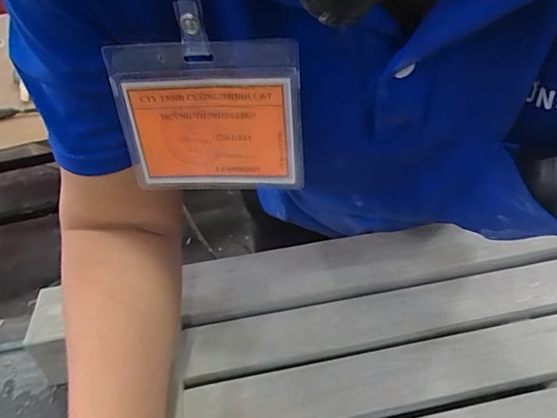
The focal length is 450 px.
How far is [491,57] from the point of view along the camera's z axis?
19.8cm

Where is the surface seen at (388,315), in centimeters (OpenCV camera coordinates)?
(9.9, 9.6, 40.2)

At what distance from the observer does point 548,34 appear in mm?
184

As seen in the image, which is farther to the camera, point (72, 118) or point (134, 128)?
point (72, 118)

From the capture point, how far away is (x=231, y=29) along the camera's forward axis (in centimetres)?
21.6

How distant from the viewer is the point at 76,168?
0.303 m

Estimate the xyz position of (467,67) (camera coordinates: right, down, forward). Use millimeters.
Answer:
(88, -66, 207)

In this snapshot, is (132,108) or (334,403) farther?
(334,403)

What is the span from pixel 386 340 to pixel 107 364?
0.226 metres

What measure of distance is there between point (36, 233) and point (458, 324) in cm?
177.9

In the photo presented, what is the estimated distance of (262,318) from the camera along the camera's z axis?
1.331 ft

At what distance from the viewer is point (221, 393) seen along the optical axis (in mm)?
355

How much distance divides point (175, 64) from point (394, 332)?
0.288 m

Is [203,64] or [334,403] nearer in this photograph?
[203,64]

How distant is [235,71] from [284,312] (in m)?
0.248

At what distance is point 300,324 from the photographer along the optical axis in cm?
40.1

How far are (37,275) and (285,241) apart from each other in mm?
1292

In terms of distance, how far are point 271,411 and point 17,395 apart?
266mm

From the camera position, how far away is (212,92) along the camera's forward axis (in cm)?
23.6

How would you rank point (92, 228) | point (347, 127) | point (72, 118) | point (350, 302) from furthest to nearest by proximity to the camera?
point (350, 302) > point (92, 228) > point (72, 118) > point (347, 127)

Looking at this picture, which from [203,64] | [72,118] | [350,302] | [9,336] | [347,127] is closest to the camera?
[203,64]

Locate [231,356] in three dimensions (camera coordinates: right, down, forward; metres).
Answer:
(-0.040, 0.126, 0.380)

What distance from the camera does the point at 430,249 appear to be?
18.05 inches
